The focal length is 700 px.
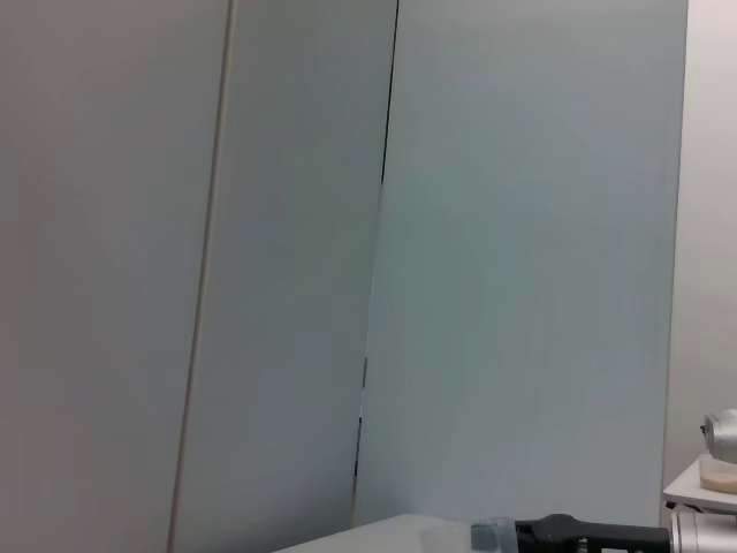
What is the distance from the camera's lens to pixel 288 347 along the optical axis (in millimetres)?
800

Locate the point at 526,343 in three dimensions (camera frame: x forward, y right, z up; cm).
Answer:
(88.5, 20.9, -8.1)

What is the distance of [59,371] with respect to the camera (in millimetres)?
520

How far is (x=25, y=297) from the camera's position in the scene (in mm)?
491

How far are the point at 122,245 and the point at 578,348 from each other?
54.9 centimetres

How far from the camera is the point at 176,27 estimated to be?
0.61 meters

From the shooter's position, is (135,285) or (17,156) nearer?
(17,156)

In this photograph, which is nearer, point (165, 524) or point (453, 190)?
point (165, 524)

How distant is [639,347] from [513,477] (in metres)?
0.22

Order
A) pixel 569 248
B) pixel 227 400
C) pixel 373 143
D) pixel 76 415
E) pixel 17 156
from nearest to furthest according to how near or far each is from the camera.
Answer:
pixel 17 156 → pixel 76 415 → pixel 227 400 → pixel 569 248 → pixel 373 143

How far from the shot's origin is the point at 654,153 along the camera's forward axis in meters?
0.84

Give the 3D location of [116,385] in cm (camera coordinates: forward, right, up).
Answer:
(56.9, -19.6, -8.5)

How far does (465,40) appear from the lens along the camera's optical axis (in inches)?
38.41

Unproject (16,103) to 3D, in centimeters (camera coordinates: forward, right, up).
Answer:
(47.6, -23.1, 11.9)

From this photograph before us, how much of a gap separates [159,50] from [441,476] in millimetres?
621

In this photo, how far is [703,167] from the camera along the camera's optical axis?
254.2 cm

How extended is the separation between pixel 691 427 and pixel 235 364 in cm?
220.8

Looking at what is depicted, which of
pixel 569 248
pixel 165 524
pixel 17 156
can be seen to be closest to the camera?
pixel 17 156

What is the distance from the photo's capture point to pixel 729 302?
245.2 cm

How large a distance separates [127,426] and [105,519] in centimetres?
7.3

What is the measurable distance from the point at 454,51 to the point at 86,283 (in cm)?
64.4

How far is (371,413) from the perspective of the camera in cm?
98.1
